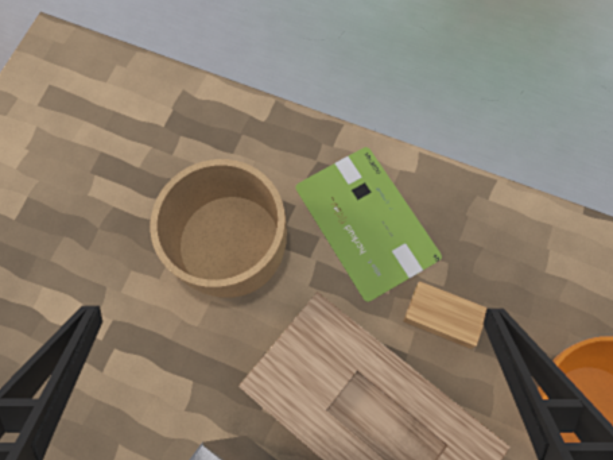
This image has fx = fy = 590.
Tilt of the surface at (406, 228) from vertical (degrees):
90
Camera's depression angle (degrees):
72
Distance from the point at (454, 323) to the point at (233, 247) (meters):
0.13
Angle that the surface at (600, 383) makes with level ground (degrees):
0
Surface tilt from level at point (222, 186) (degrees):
84
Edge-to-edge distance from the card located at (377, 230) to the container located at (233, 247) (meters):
0.02
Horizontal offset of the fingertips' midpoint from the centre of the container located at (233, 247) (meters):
0.10
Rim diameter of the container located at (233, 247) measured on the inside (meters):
0.06
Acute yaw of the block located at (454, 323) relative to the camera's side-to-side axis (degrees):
23
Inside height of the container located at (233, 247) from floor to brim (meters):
0.04
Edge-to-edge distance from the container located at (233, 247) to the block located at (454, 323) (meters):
0.08
